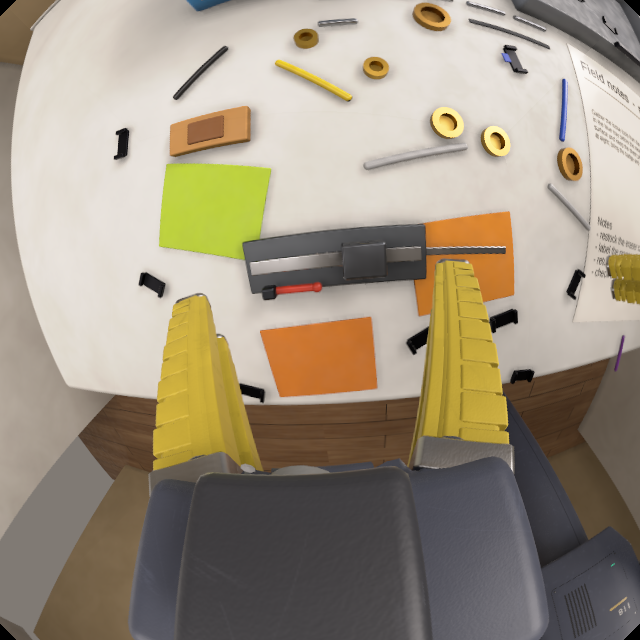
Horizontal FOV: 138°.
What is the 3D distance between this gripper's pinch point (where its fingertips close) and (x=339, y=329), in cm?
26.7

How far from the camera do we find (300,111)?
0.944 feet

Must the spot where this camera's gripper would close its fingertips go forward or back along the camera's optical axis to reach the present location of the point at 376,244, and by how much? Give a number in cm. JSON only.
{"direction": "forward", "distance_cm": 16.2}

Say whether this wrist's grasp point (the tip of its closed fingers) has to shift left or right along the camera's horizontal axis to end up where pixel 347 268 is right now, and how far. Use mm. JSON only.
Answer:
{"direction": "right", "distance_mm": 33}

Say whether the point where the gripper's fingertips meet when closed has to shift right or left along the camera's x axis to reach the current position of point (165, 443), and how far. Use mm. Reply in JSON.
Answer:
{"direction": "left", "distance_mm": 47}

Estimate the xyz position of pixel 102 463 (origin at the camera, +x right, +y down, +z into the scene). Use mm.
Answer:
(-2823, 1863, 2266)

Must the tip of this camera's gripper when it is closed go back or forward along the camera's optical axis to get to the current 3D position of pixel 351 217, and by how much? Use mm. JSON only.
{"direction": "forward", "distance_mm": 199}

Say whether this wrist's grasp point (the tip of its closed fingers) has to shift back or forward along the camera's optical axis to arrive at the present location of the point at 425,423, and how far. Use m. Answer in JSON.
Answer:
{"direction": "back", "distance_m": 0.086}

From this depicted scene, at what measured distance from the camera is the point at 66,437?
101.7 centimetres

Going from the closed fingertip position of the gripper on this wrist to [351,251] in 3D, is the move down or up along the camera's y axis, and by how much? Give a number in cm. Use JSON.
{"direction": "up", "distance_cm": 7.6}

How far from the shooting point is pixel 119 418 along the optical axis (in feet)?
5.682

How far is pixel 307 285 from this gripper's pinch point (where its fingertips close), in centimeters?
21.9

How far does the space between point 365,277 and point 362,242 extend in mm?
44

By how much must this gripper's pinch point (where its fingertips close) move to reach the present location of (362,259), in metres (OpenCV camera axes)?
(0.051, -0.067, 0.171)

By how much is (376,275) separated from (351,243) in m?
0.051

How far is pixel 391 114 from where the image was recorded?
0.917 feet

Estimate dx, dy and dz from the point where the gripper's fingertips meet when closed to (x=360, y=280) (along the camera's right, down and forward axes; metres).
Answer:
(0.055, -0.048, 0.221)

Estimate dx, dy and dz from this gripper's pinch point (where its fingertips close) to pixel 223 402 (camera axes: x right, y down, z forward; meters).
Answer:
(-0.035, 0.036, -0.062)

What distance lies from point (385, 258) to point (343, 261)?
5.2 cm

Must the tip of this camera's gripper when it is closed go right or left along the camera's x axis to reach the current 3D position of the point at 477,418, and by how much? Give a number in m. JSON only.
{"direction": "right", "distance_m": 0.039}
